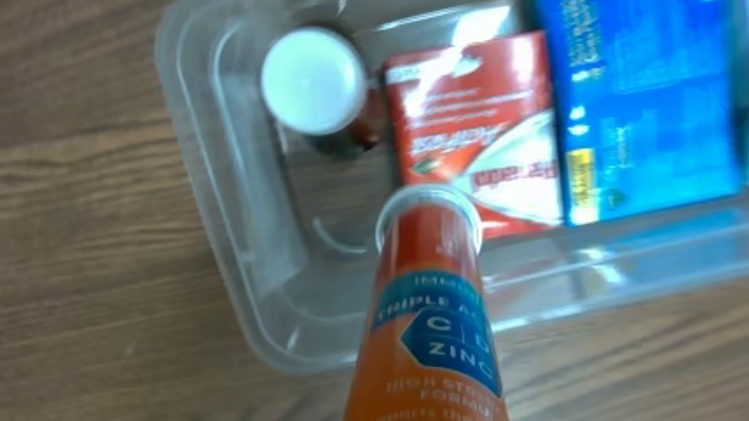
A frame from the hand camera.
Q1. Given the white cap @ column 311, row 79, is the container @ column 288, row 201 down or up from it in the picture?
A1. down

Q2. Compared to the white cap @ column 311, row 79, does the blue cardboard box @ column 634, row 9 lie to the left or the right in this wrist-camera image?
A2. right

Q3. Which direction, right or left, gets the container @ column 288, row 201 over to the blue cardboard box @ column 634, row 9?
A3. right

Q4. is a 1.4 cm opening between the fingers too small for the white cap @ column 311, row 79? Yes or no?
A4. yes

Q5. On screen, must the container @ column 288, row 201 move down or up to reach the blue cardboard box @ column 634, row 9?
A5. up

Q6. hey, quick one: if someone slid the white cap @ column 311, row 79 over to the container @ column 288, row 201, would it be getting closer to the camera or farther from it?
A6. farther

